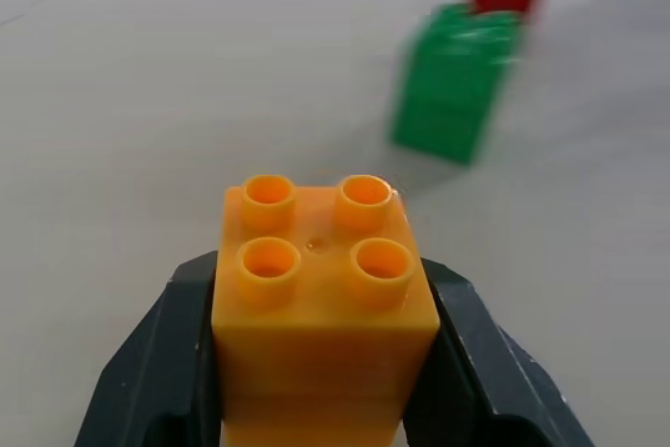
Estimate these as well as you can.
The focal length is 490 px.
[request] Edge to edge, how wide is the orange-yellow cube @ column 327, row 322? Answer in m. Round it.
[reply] 0.03 metres
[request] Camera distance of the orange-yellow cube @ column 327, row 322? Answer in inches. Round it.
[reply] 3 inches
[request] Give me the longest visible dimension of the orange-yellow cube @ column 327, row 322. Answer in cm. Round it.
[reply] 5 centimetres
